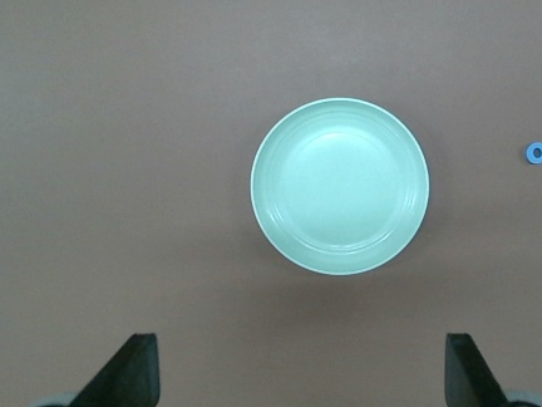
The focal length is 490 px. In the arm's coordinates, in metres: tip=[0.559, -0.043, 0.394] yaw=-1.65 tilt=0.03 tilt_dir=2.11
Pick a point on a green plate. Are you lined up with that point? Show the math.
Green plate: pixel (339, 170)
Spot straight below the gripper: (334, 177)
Error right in the image ≈ 0.005 m
Error up in the image ≈ 0.008 m
Image right, in the arm's axes = (cos(yaw), sin(yaw)) = (cos(-1.65), sin(-1.65)) = (-0.079, -0.997)
Image up, in the arm's axes = (-sin(yaw), cos(yaw)) = (0.997, -0.079)
Move = error right × image right + error up × image up = 0.005 × (-0.079, -0.997) + 0.008 × (0.997, -0.079) = (0.008, -0.006) m
Target = tip + move = (0.559, -0.043) + (0.008, -0.006) = (0.567, -0.049) m
Distance to move = √(0.008² + (-0.006)²) = 0.010 m
Lined up (within 0.02 m)? 0.010 < 0.02, so yes
